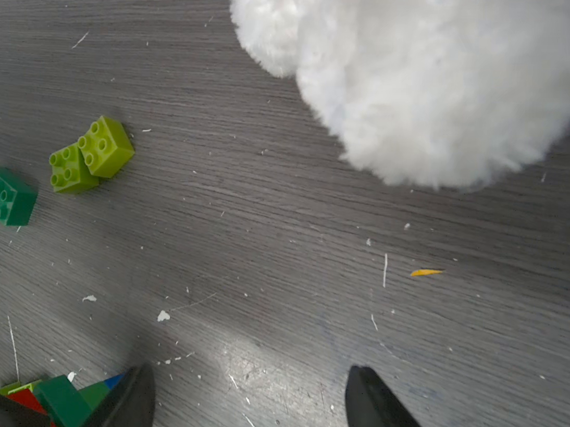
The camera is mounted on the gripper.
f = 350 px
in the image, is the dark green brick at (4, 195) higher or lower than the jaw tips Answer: Higher
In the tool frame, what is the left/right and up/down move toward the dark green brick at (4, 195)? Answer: Left: 230 mm, then down: 63 mm
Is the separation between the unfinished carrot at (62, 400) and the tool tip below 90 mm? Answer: No
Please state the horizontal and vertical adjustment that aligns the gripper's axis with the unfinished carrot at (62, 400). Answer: Left: 114 mm, then down: 109 mm
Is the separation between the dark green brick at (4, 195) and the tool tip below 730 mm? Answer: Yes
